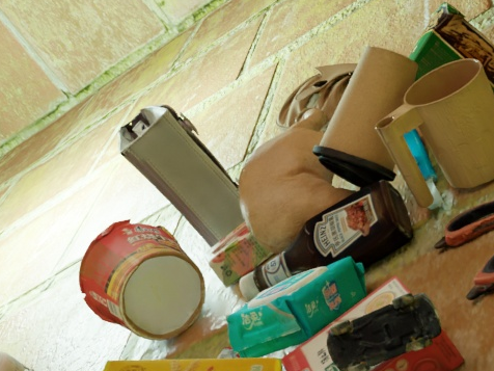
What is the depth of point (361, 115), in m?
0.966
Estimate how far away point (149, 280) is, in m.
1.091
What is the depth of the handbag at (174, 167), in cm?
125.1
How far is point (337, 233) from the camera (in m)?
0.974
